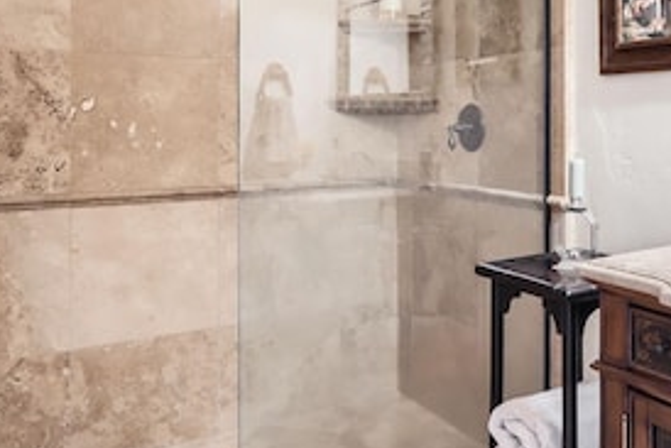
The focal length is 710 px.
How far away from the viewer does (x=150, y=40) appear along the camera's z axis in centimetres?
266

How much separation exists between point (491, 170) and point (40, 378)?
1625 millimetres

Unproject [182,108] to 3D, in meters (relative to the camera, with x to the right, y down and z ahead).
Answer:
(-0.51, -0.43, 2.73)

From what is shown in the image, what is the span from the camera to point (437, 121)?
2.20m

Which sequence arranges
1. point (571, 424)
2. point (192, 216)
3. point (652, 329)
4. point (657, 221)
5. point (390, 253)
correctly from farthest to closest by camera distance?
point (192, 216) > point (390, 253) > point (657, 221) > point (571, 424) > point (652, 329)

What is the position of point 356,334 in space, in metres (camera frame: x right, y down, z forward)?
(0.08, 0.32, 2.27)

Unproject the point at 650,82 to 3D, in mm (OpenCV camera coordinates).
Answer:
(869, -388, 1819)

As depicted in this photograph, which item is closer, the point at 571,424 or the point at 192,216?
the point at 571,424

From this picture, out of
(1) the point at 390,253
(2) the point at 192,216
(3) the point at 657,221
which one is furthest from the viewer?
(2) the point at 192,216

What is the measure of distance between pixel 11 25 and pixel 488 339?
1.83 metres

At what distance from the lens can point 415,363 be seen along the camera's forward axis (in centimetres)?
237

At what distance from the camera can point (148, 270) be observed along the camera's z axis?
2.79 meters

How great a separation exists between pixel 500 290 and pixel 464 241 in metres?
0.44

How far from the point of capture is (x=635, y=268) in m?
1.26

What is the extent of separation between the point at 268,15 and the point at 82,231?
1.16 m

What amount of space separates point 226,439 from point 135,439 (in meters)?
0.30

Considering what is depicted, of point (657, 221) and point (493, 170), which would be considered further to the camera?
point (493, 170)

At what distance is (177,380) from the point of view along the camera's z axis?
2879mm

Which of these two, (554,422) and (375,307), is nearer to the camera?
(554,422)

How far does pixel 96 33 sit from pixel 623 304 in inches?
80.1

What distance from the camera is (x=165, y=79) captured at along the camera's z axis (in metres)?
2.70

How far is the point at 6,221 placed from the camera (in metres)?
2.63

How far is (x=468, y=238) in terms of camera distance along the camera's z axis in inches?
90.4
